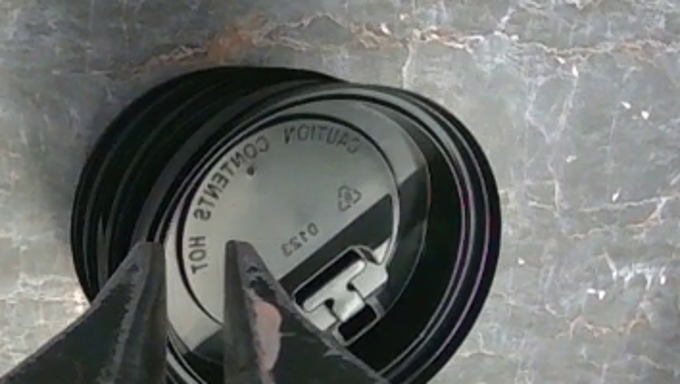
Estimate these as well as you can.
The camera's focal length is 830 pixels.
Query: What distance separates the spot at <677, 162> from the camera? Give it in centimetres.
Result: I'd say 34.9 cm.
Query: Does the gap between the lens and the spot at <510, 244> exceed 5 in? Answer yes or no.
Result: yes
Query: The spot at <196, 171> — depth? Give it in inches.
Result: Approximately 7.2 in.
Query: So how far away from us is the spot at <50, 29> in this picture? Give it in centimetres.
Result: The depth is 21.9 cm.
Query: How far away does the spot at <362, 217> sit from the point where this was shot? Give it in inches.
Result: I'd estimate 8.4 in.
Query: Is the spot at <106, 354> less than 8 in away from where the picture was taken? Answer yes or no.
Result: yes
